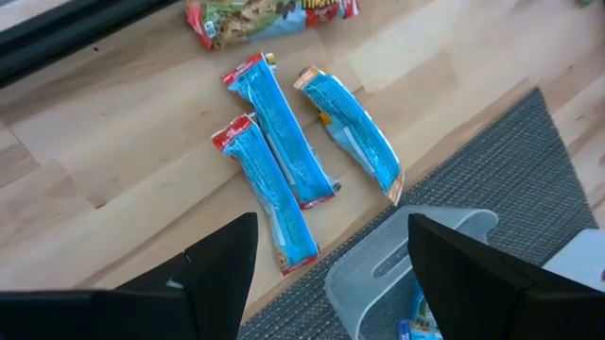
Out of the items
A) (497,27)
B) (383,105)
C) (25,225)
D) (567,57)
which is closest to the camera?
(25,225)

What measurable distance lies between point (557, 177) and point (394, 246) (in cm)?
25.3

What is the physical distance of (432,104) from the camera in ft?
0.967

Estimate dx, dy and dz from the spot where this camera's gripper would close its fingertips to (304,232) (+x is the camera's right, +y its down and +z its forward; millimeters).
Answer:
(-10, 29, 136)

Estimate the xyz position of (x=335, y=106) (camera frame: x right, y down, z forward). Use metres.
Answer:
(0.024, -0.052, 0.240)

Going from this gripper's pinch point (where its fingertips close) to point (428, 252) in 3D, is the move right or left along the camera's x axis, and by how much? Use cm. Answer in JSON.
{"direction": "right", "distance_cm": 2.6}

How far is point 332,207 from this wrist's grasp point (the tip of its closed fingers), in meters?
0.163

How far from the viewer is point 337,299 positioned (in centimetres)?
24.8

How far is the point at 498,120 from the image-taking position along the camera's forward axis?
1.044 ft

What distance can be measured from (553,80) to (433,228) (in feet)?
1.194

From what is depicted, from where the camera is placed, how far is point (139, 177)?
0.738ft

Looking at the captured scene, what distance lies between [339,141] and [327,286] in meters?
0.128

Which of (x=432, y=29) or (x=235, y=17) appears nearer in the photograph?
(x=235, y=17)

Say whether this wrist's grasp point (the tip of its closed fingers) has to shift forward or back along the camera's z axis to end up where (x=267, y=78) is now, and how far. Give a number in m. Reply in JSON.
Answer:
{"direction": "forward", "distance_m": 0.113}

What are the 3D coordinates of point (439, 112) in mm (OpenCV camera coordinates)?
(131, -59, 298)

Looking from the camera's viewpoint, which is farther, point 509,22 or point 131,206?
point 509,22

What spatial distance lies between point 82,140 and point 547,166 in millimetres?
451

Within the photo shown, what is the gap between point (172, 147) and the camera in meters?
0.230

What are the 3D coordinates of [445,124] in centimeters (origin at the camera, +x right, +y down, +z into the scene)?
(13.9, -4.8, 30.1)

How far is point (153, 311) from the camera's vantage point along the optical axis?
0.046 metres

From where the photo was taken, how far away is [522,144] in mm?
330

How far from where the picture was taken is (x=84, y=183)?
0.705ft

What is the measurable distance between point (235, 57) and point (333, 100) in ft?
0.273

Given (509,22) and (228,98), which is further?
(509,22)

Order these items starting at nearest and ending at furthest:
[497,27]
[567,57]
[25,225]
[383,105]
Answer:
[25,225] < [383,105] < [497,27] < [567,57]

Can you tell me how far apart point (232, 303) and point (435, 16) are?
0.313 meters

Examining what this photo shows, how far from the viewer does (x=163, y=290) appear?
57mm
